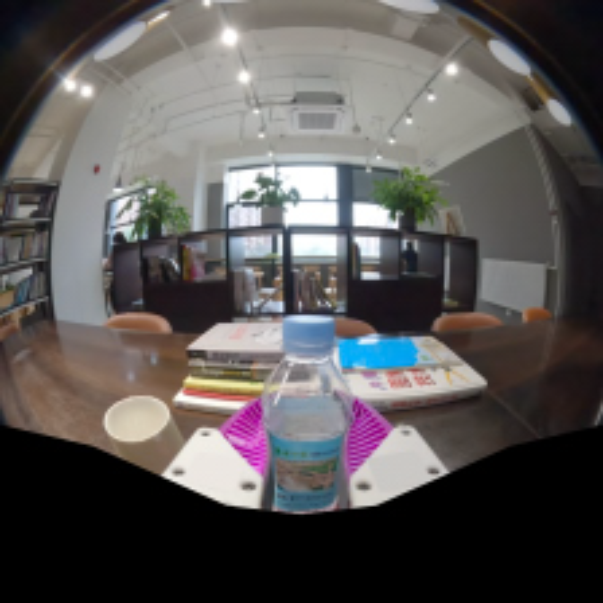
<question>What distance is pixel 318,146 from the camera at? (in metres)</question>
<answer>5.048 metres</answer>
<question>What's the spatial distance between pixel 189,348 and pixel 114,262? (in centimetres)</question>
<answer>186.4 centimetres</answer>
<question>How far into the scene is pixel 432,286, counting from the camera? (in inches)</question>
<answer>59.3 inches</answer>
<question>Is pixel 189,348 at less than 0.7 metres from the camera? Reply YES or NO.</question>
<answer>YES</answer>
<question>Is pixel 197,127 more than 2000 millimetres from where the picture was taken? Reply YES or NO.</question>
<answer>YES</answer>
